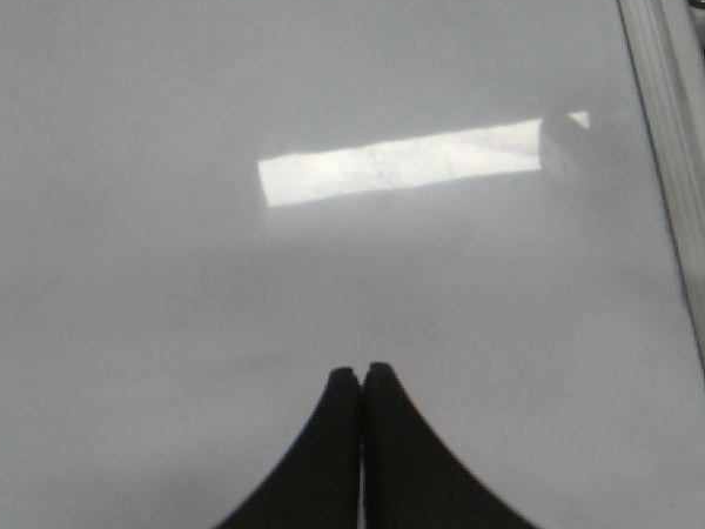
Depth of the point at (683, 295) from the viewer (cm)?
Answer: 16.6 centimeters.
In this picture, how far from the camera is the point at (176, 285) (cm)?
Answer: The point at (176, 285) sits about 18.5 centimeters away.
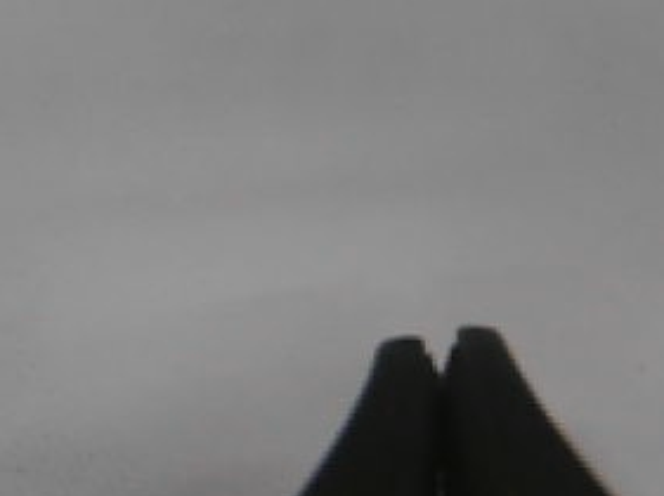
Depth of the point at (329, 114) from the viewer (cm)?
Answer: 17.0 centimeters.
In this picture, how far from the camera is the point at (450, 57) (cm)?
Answer: The point at (450, 57) sits about 16.5 centimeters away.
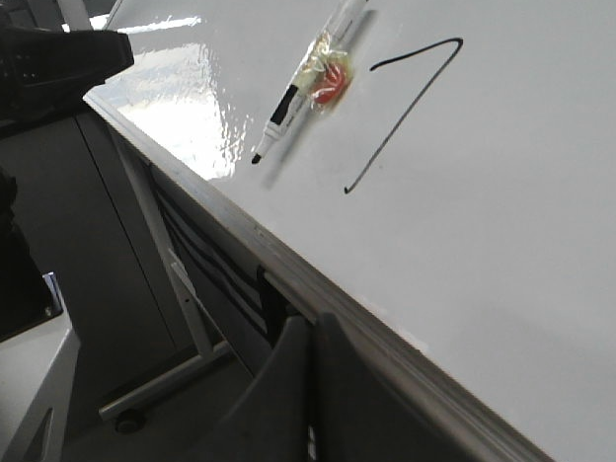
Depth of the point at (255, 253) from the viewer (cm)?
Answer: 31.9 centimeters.
In this picture, how far from the camera is the point at (309, 94) (cm)?
Answer: The point at (309, 94) sits about 32.3 centimeters away.
